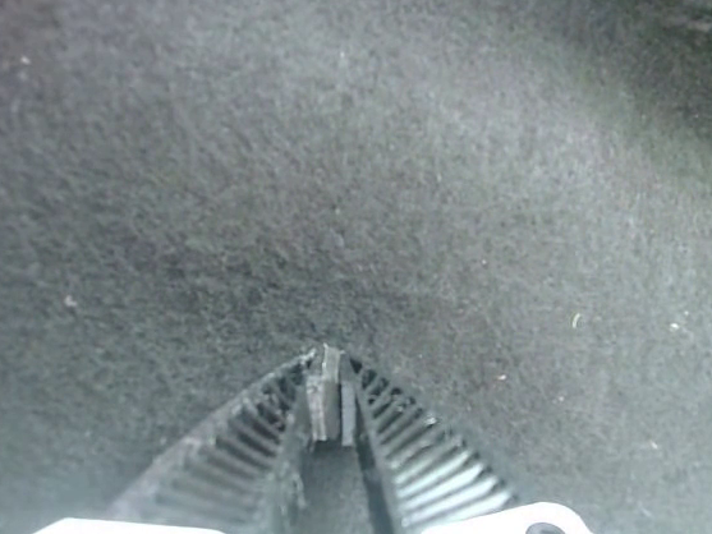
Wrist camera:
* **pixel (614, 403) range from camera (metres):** 0.123
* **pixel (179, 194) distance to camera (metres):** 0.124
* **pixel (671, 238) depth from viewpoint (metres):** 0.123
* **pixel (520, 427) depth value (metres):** 0.122
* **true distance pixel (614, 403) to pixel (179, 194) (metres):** 0.102
